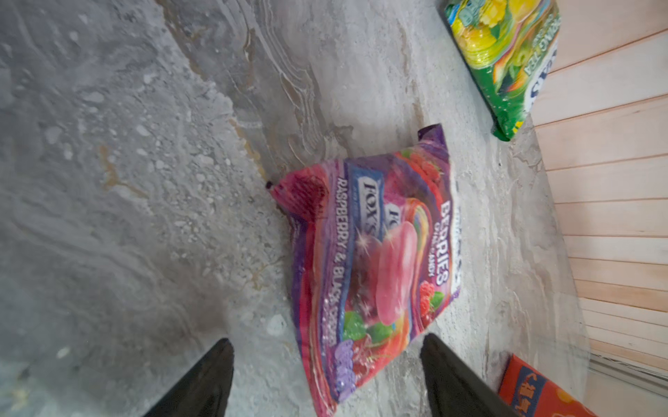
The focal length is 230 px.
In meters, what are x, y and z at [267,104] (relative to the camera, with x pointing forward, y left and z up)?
(0.116, 0.030, 0.051)

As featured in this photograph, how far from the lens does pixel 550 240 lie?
38.6cm

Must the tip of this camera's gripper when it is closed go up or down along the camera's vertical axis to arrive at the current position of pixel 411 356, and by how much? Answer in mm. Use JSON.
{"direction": "down", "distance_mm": 54}

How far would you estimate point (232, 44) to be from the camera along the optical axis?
4.20 inches

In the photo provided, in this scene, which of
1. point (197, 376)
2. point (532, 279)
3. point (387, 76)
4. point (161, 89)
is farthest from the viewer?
point (532, 279)

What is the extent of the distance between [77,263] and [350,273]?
0.099m

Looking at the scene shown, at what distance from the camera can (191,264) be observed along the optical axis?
99 millimetres

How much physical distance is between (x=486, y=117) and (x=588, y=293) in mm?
514

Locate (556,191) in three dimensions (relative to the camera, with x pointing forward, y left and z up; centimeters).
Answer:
(37.5, -36.8, 3.6)

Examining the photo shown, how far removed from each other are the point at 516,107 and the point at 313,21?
8.52 inches

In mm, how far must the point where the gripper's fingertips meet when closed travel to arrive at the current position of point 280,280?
41

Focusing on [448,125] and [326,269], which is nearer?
[326,269]

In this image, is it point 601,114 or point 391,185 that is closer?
point 391,185

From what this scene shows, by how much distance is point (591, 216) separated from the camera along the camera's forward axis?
37.3cm

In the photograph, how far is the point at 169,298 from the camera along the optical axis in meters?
0.095

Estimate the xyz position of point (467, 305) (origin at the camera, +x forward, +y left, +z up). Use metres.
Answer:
(0.233, -0.139, -0.085)

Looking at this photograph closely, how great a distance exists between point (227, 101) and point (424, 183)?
106mm

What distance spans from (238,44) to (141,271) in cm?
10.1

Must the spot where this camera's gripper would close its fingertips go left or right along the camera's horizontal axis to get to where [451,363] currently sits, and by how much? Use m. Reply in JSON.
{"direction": "right", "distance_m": 0.041}

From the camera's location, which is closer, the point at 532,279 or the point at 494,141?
the point at 494,141

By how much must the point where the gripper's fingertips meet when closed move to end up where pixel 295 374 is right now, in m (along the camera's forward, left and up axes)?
(0.034, 0.016, -0.031)

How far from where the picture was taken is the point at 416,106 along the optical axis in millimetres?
182

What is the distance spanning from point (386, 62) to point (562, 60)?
0.850ft

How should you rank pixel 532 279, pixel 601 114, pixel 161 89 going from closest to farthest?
pixel 161 89
pixel 601 114
pixel 532 279

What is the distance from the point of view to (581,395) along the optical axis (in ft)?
1.852

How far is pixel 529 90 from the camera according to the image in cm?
22.5

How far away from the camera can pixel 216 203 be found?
105 mm
